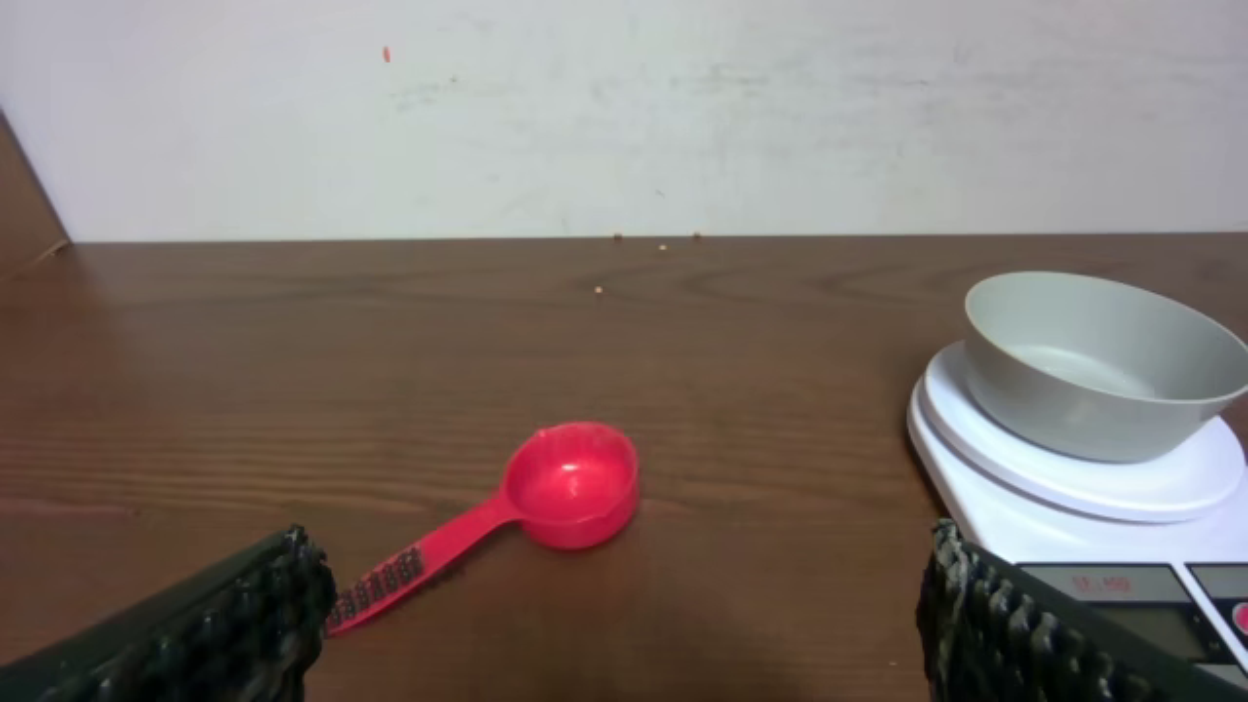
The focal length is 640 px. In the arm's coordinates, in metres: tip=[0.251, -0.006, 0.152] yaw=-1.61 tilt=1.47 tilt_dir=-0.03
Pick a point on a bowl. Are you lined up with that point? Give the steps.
Bowl: at (1106, 369)
Where the gripper would land if lowered vertically: below the picture
Error right in the picture ≈ 0.260 m
Error up in the picture ≈ 0.226 m
Picture right, in the arm's axes = (cos(yaw), sin(yaw)) = (cos(-1.61), sin(-1.61)) = (-0.039, -0.999)
Picture up, in the arm's axes = (-sin(yaw), cos(yaw)) = (0.999, -0.039)
Move = error right · picture right + error up · picture up = 0.260 · (-0.039, -0.999) + 0.226 · (0.999, -0.039) = (0.216, -0.269) m
Target = tip + move = (0.251, -0.006) + (0.216, -0.269) = (0.467, -0.275) m
Length of the move = √(0.216² + (-0.269)²) = 0.345 m
Lined up (within 0.02 m)? 0.345 ≥ 0.02, so no
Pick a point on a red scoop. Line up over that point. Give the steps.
Red scoop: at (570, 490)
Where the gripper would land if lowered vertically: below the picture
Error right in the picture ≈ -0.033 m
Error up in the picture ≈ 0.173 m
Picture right, in the arm's axes = (cos(yaw), sin(yaw)) = (cos(-1.61), sin(-1.61)) = (-0.039, -0.999)
Picture up, in the arm's axes = (-sin(yaw), cos(yaw)) = (0.999, -0.039)
Move = error right · picture right + error up · picture up = -0.033 · (-0.039, -0.999) + 0.173 · (0.999, -0.039) = (0.174, 0.026) m
Target = tip + move = (0.251, -0.006) + (0.174, 0.026) = (0.425, 0.020) m
Length of the move = √(0.174² + 0.026²) = 0.176 m
Lined up to begin with (within 0.02 m)? 0.176 ≥ 0.02, so no
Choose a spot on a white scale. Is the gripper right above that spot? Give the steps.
White scale: at (1124, 533)
Where the gripper would land if lowered vertically: below the picture
Error right in the picture ≈ 0.214 m
Error up in the picture ≈ 0.128 m
Picture right, in the arm's axes = (cos(yaw), sin(yaw)) = (cos(-1.61), sin(-1.61)) = (-0.039, -0.999)
Picture up, in the arm's axes = (-sin(yaw), cos(yaw)) = (0.999, -0.039)
Move = error right · picture right + error up · picture up = 0.214 · (-0.039, -0.999) + 0.128 · (0.999, -0.039) = (0.120, -0.219) m
Target = tip + move = (0.251, -0.006) + (0.120, -0.219) = (0.371, -0.225) m
Length of the move = √(0.120² + (-0.219)²) = 0.250 m
Lined up (within 0.02 m)? 0.250 ≥ 0.02, so no
